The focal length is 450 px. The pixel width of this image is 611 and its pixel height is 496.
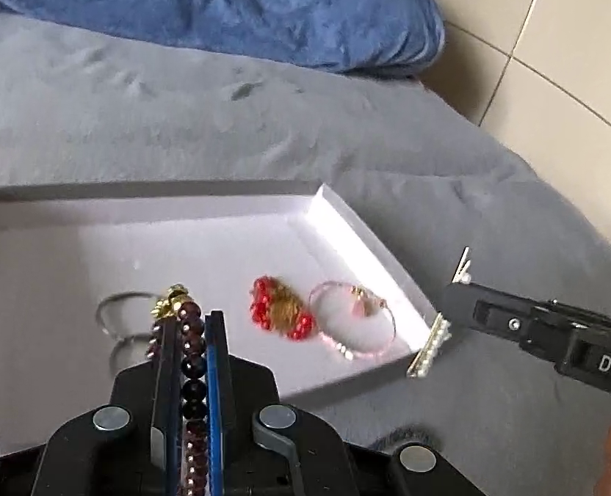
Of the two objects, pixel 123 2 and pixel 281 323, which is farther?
pixel 123 2

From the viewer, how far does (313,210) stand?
0.421 meters

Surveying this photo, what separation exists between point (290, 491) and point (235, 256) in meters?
0.282

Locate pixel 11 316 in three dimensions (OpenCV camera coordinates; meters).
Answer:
(-0.168, 0.043, 0.221)

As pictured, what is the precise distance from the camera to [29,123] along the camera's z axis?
38.4 centimetres

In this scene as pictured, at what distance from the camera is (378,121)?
762mm

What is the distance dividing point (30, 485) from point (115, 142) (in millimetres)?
409

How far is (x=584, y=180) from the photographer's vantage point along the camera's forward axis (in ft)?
4.124

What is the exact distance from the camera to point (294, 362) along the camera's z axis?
28.7cm

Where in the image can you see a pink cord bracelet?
(355, 326)

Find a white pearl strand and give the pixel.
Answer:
[432, 351]

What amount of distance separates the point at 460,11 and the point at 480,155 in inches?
43.71

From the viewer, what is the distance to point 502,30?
1.443 metres

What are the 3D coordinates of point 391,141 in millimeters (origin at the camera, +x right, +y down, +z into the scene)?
(141, -165, 705)

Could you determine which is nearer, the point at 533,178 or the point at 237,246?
the point at 237,246

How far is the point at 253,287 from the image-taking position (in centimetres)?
31.8

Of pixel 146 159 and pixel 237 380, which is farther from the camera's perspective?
pixel 146 159

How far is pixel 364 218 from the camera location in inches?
18.75

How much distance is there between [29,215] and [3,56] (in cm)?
38.7

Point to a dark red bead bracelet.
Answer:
[189, 395]

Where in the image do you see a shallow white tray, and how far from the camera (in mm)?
[20, 205], 266 mm
